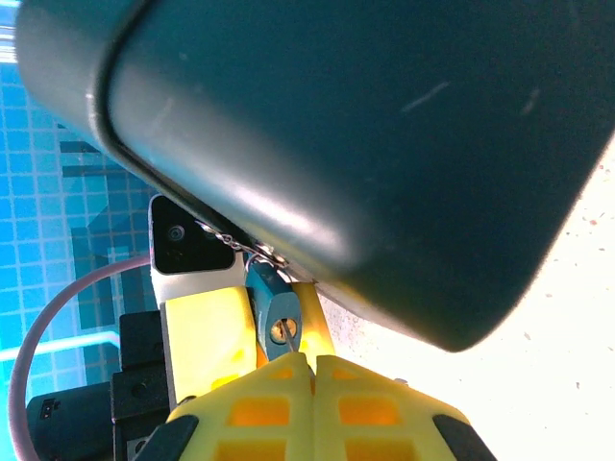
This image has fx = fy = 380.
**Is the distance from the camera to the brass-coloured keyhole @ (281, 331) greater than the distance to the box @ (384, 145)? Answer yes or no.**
Yes

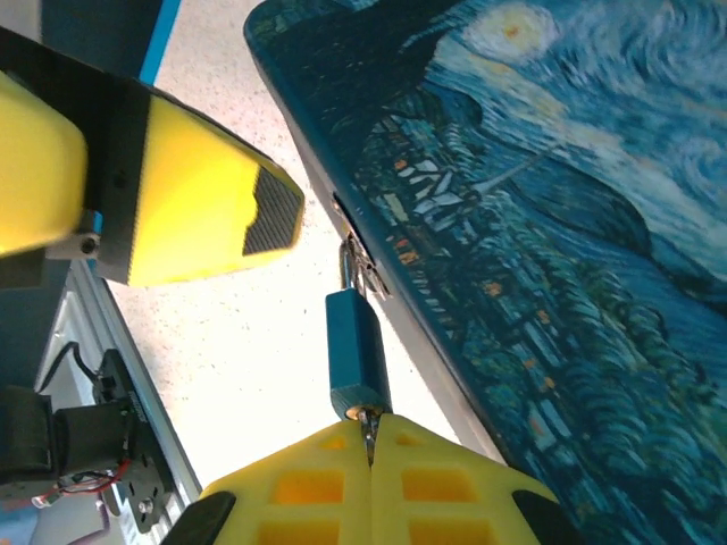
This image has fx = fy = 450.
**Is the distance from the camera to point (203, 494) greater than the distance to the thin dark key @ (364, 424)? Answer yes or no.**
No

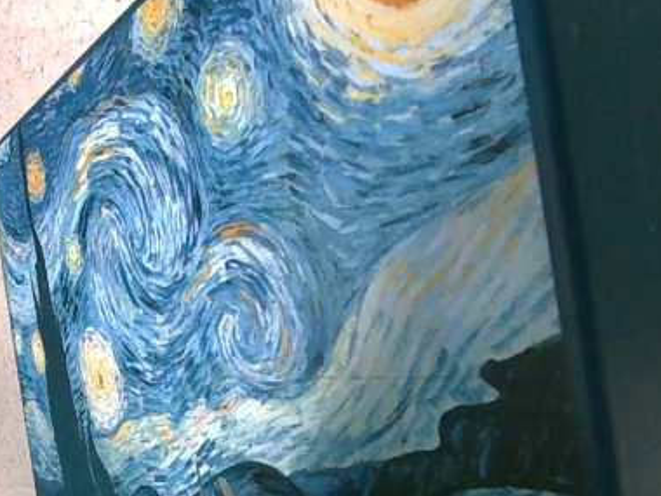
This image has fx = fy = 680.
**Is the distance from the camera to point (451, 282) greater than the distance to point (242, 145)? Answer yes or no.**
No

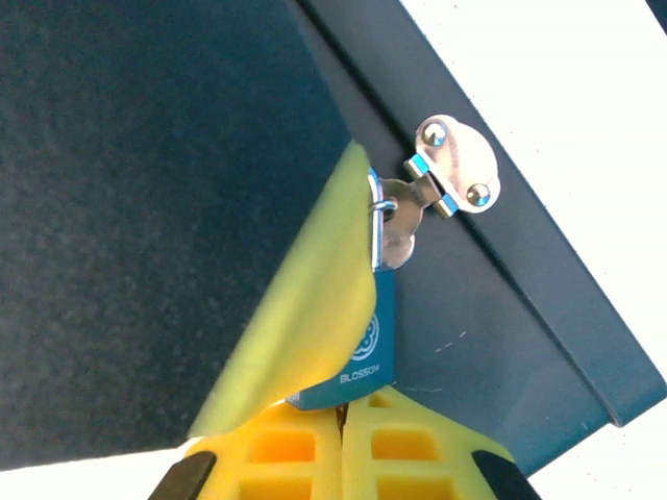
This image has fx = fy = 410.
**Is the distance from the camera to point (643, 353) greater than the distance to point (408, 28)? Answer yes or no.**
Yes

